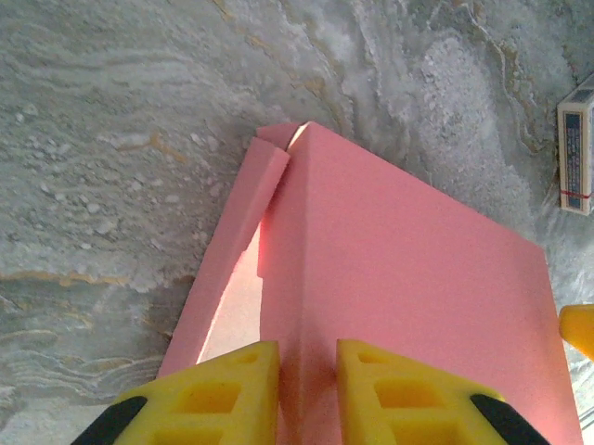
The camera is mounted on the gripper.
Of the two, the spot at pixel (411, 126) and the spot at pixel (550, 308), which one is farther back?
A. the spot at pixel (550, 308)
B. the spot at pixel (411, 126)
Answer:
A
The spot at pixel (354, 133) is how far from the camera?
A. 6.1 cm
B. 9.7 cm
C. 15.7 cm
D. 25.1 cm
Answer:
C
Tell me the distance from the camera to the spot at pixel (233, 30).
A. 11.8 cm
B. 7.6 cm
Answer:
A
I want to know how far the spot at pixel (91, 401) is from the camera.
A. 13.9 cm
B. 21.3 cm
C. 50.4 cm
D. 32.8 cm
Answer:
A
